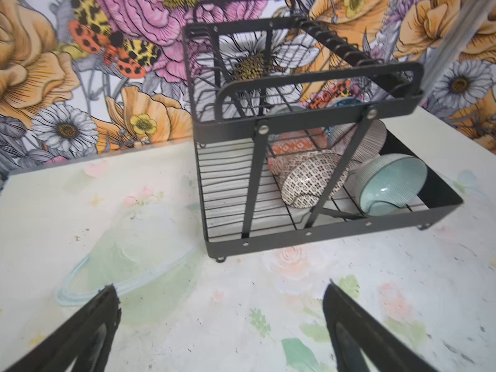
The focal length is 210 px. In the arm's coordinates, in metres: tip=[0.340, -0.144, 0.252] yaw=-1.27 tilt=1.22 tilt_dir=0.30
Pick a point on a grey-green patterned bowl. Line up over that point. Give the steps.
Grey-green patterned bowl: pixel (391, 180)
Spot straight below the gripper: (224, 358)
Gap right in the picture ~ 0.307 m
Gap up in the picture ~ 0.225 m
Picture right, in the arm's axes = (cos(yaw), sin(yaw)) = (cos(-1.27), sin(-1.27)) = (0.296, -0.955)
Picture up, in the arm's axes = (-sin(yaw), cos(yaw)) = (0.955, 0.296)
Move = gap right * picture right + gap up * picture up = 0.307 * (0.296, -0.955) + 0.225 * (0.955, 0.296) = (0.306, -0.227) m
Target = tip + move = (0.340, -0.144) + (0.306, -0.227) = (0.646, -0.371) m
Distance to move = sqrt(0.306**2 + (-0.227)**2) = 0.381 m
Already lined up (within 0.02 m)? 0.381 >= 0.02, so no
